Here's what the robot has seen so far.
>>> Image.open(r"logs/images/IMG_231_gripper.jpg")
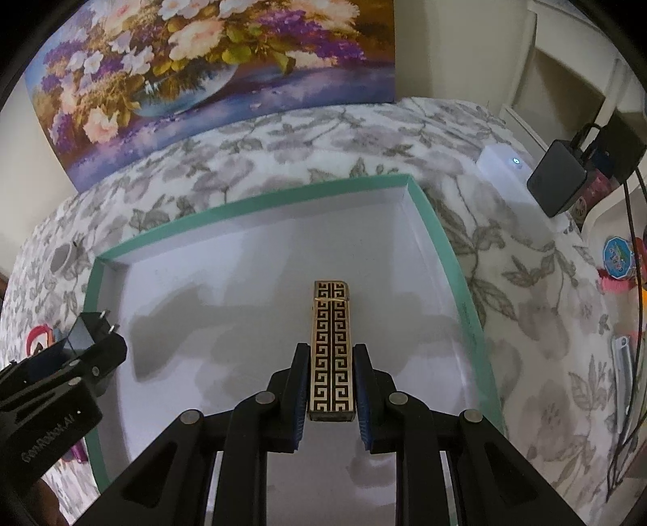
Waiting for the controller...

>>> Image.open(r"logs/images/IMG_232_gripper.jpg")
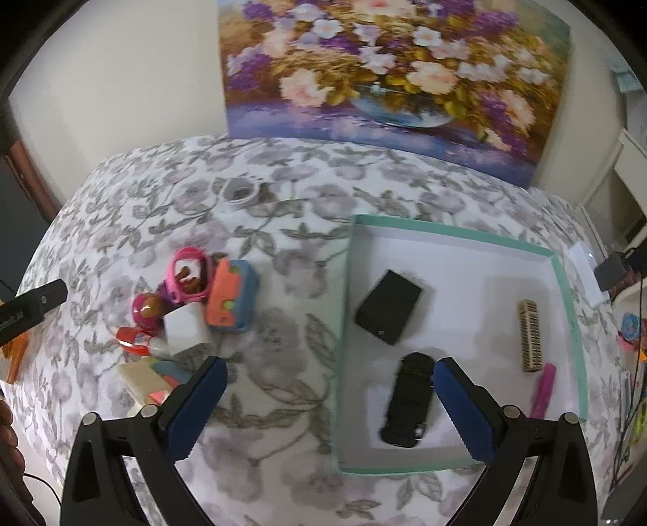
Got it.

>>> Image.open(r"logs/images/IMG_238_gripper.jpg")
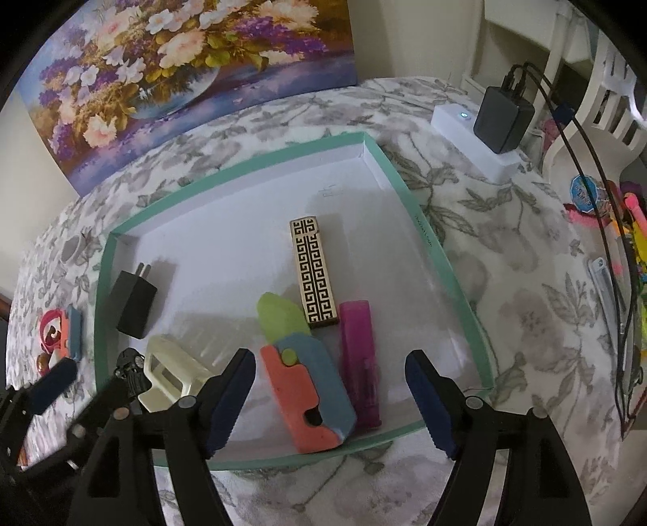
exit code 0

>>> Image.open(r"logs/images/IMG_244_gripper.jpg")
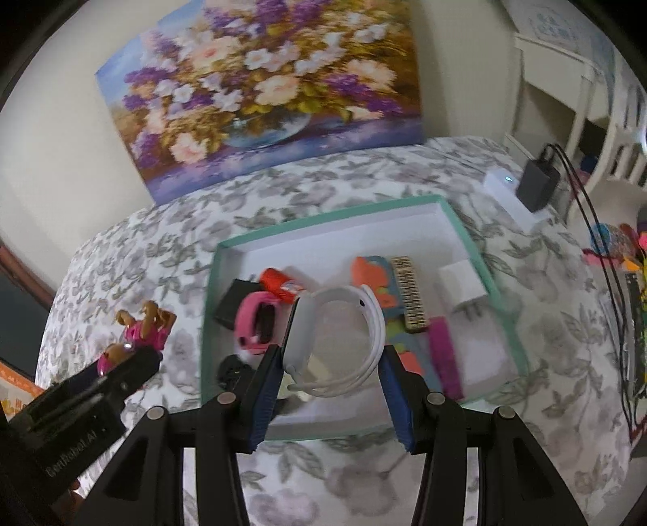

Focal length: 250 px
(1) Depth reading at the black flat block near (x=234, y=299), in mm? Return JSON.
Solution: {"answer_mm": 245}
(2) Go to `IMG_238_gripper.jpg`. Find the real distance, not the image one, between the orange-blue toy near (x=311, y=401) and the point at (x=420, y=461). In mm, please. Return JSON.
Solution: {"answer_mm": 88}
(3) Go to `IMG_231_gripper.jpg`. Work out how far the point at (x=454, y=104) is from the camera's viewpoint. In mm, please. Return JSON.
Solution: {"answer_mm": 272}
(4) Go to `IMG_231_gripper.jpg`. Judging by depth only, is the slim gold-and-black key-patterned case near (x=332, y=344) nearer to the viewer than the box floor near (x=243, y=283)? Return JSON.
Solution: {"answer": true}
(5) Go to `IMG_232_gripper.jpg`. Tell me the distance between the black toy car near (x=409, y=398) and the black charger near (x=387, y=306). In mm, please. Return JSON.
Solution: {"answer_mm": 75}
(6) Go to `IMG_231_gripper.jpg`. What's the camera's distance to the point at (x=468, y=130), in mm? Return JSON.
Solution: {"answer_mm": 241}
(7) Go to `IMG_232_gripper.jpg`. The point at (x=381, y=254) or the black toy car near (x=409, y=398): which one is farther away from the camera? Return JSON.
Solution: {"answer": "point at (x=381, y=254)"}
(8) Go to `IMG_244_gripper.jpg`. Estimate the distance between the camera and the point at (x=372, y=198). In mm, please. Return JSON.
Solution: {"answer_mm": 327}
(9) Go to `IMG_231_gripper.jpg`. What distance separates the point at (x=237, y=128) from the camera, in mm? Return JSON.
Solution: {"answer_mm": 262}
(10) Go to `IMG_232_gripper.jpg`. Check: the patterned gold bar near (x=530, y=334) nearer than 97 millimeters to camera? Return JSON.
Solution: {"answer": false}
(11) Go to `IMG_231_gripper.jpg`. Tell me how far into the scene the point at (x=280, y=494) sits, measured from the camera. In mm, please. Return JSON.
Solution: {"answer_mm": 112}
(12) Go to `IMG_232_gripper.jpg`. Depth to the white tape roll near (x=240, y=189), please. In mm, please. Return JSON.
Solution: {"answer_mm": 308}
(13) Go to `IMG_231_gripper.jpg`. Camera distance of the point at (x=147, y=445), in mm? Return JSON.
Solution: {"answer_mm": 123}
